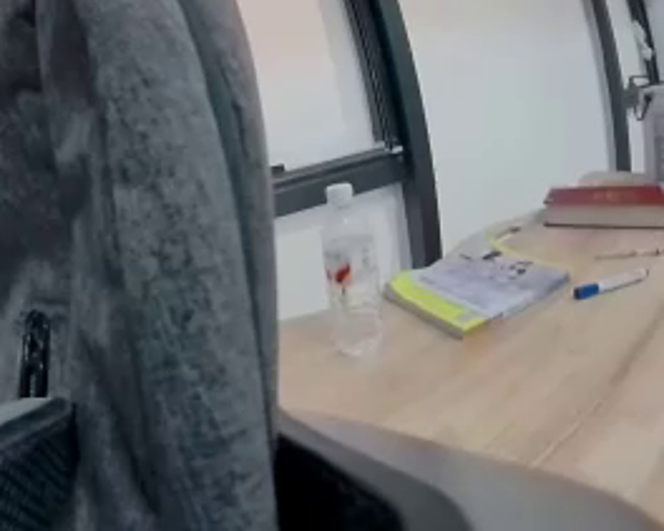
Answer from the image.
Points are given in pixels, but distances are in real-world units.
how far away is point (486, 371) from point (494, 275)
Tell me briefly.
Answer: 0.248 metres or so.
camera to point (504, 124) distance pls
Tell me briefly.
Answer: It's roughly 1.499 metres from the lens.
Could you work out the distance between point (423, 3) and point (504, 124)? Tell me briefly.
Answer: Looks like 0.553 metres.
